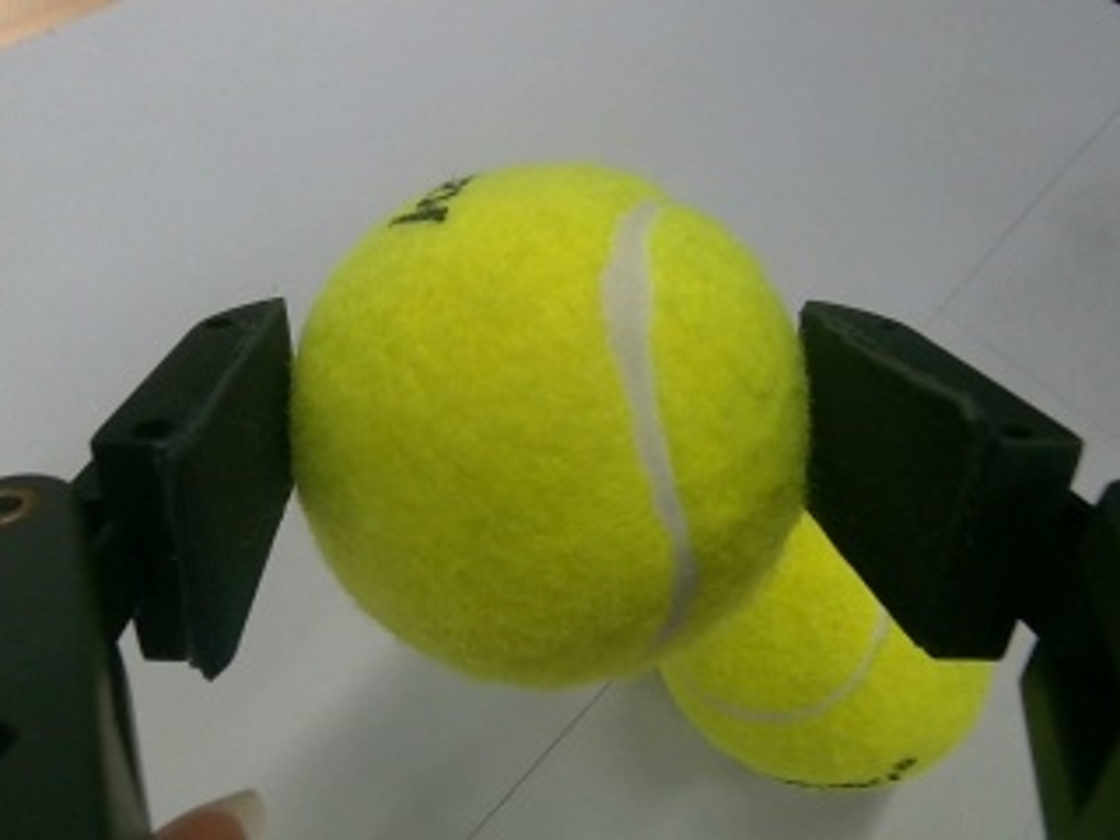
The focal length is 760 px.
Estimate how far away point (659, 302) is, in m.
0.07
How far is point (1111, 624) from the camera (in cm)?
6.2
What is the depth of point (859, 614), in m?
0.13
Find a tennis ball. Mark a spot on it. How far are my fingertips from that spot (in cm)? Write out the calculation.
Where the fingertips would meet: at (526, 387), depth ≈ 10.8 cm
Tennis ball: at (551, 393), depth ≈ 6.5 cm
Ahead = object depth − fingertip depth = 6.5 − 10.8 = -4.3 cm
Right of the fingertips ≈ 0.0 cm
Down from the fingertips ≈ 0.2 cm
Straight-line distance = √(ahead² + right² + down²) = √((-4.3)² + 0.0² + 0.2²) = 4.3 cm
